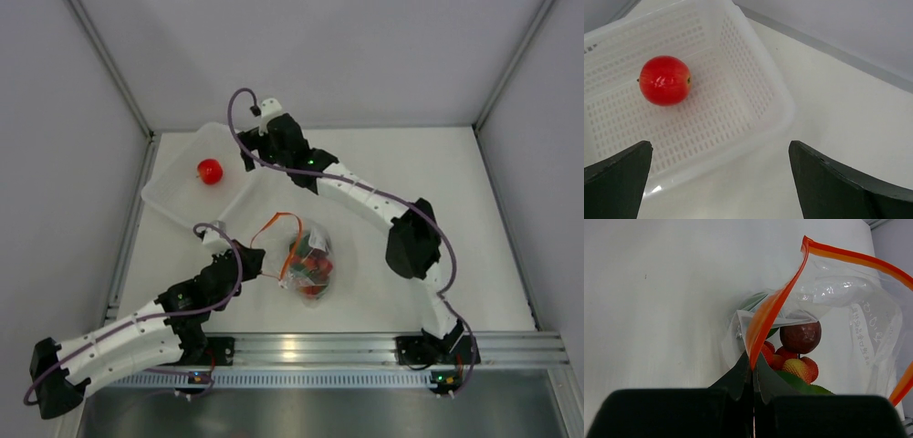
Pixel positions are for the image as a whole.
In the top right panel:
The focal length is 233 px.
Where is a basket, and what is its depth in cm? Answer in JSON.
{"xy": [758, 59], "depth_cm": 31.5}
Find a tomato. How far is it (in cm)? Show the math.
Pixel: (664, 80)
Opposite edges: (641, 71), (689, 90)
Apparent size = √((689 - 641)² + (90 - 71)²) = 52 px
Physical size ≈ 7.6 cm
Depth = focal length · physical size / apparent size = 233 · 7.6 / 52 = 34.1 cm
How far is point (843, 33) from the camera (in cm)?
39.3
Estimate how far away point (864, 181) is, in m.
0.09
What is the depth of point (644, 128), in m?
0.39
